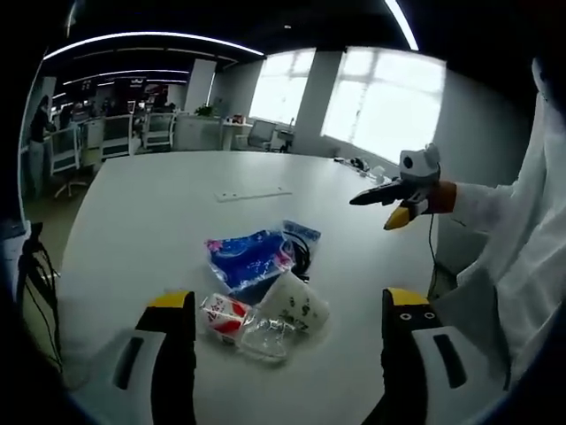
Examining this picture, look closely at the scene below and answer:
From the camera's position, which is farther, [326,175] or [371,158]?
[371,158]

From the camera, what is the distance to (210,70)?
413.1 cm

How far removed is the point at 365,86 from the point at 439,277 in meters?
2.916

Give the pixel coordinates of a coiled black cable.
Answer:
(301,252)

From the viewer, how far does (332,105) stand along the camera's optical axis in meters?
2.734

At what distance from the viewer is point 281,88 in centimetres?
343.8

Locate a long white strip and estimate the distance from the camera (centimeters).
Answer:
(251, 193), 61.2 centimeters

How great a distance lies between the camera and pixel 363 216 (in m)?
0.677

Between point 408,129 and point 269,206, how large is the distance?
2456 millimetres

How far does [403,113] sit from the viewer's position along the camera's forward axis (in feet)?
6.423

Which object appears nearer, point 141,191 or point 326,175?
point 141,191

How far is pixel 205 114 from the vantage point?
310.6 cm

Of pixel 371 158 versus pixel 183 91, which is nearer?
pixel 371 158

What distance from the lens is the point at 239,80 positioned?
4.390 m

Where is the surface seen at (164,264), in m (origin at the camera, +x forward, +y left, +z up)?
(0.268, 0.219, -0.094)

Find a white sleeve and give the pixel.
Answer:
(482, 199)

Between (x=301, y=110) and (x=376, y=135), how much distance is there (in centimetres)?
152.6

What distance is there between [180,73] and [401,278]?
7.224m

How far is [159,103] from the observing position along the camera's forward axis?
4.374 m

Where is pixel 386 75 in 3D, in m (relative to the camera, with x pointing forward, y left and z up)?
(1.949, -1.451, 2.012)
